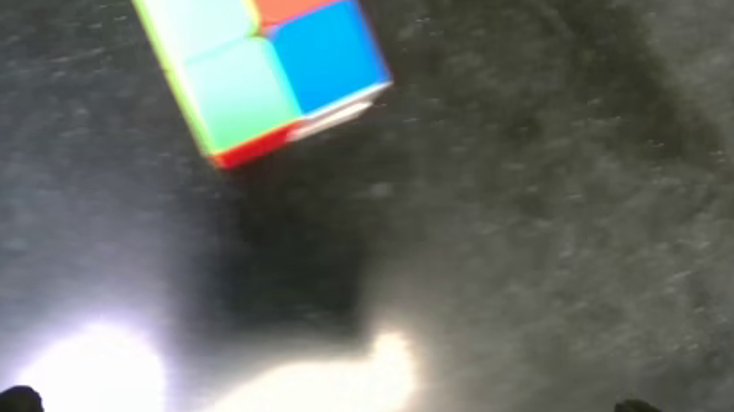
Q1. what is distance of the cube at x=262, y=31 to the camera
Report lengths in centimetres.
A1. Roughly 14.8cm from the viewpoint.

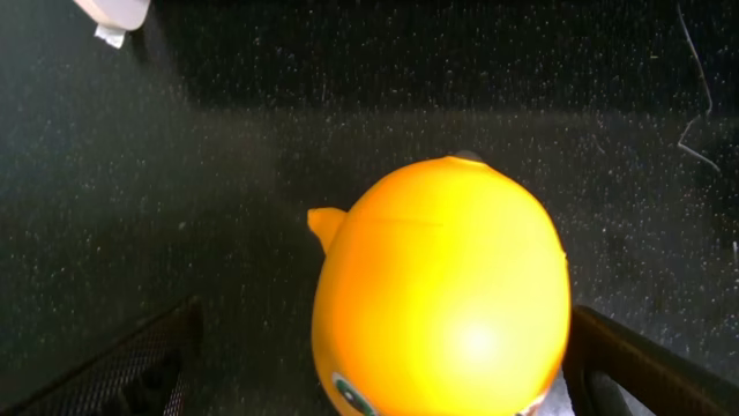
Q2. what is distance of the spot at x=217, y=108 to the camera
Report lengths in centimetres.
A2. Roughly 25.2cm from the viewpoint.

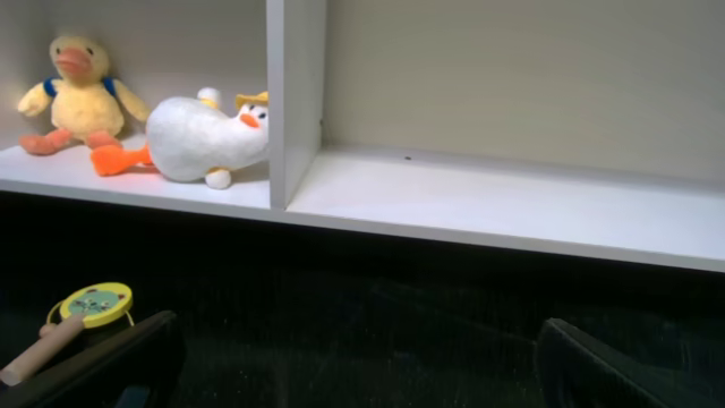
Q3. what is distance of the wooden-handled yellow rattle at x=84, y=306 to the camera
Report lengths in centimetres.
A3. Roughly 29.3cm from the viewpoint.

